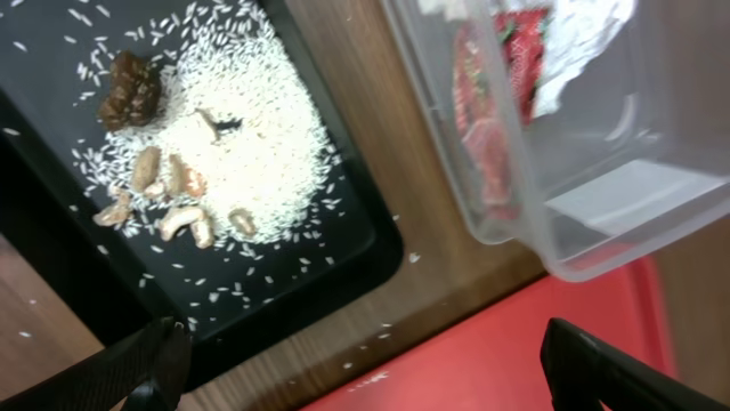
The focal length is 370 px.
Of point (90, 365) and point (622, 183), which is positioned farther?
point (622, 183)

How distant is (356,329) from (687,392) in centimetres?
25.1

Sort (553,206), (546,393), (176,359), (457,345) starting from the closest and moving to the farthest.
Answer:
(176,359), (553,206), (457,345), (546,393)

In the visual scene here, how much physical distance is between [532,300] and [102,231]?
1.091 feet

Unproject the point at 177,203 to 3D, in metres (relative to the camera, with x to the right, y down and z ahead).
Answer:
(-0.122, -0.002, 0.237)

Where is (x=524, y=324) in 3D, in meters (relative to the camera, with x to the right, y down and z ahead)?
(0.140, 0.105, 0.327)

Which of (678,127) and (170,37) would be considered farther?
(678,127)

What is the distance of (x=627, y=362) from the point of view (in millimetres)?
69

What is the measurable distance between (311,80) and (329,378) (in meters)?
0.229

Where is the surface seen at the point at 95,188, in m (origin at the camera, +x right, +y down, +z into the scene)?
(-0.167, -0.011, 0.226)

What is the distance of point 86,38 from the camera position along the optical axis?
8.15 inches

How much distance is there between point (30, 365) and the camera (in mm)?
246

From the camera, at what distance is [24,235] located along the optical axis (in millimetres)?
207

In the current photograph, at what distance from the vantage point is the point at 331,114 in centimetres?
24.2

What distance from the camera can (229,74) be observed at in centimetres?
22.6

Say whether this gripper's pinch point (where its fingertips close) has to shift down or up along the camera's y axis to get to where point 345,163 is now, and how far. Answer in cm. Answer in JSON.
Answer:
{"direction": "up", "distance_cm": 6.3}

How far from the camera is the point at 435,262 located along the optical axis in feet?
0.965

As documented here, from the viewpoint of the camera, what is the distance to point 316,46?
23.7cm

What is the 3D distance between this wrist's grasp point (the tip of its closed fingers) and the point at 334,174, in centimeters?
17.3

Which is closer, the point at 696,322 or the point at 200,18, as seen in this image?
the point at 200,18

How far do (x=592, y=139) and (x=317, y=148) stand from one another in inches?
8.63

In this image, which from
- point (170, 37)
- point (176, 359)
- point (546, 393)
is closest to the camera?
point (176, 359)

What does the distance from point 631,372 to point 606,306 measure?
1.100 feet

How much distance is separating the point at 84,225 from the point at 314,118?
0.521 feet

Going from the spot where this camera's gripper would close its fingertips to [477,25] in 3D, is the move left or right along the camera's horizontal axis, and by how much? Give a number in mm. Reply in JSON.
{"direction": "right", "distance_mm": 49}

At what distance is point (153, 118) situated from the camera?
221 millimetres

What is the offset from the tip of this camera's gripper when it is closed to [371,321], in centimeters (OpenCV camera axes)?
(0.4, 5.7, 19.9)
